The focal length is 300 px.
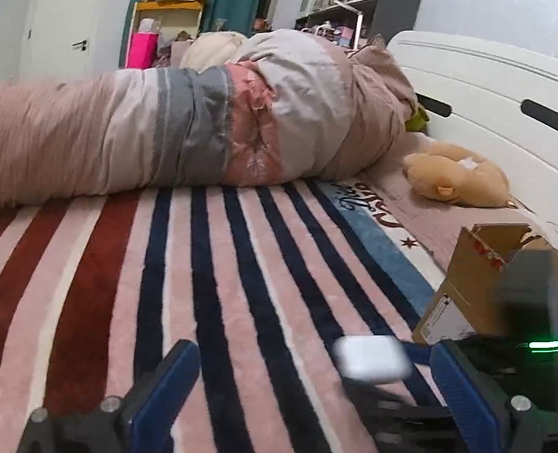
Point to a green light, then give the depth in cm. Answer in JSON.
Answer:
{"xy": [543, 345], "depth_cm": 7.8}

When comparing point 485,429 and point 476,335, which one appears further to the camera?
point 476,335

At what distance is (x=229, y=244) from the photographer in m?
0.458

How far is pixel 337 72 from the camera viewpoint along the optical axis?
1.774ft

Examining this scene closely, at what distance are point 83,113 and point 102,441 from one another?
21.40 inches

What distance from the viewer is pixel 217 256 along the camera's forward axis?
1.402 ft

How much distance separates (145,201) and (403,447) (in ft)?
1.822

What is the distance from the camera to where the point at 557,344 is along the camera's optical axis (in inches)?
2.88

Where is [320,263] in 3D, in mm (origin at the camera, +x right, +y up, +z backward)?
(64, -57, -447)

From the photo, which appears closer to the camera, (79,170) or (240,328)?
(240,328)

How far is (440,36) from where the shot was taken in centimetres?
94.4

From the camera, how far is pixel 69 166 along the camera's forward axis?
0.428 meters

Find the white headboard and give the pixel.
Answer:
[557, 125]

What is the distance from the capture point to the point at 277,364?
0.284 meters

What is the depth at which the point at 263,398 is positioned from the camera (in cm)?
24.6

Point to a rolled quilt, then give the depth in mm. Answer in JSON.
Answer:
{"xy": [172, 136], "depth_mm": 503}

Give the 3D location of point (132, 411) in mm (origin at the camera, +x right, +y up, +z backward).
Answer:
(-44, -50, -64)

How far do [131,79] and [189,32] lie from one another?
234.0cm

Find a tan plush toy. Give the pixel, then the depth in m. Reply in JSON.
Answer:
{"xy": [455, 176], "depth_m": 0.534}

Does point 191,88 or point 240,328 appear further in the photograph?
point 191,88

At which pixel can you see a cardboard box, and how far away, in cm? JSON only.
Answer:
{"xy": [470, 280], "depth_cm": 23.9}

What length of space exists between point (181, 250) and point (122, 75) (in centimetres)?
39.6
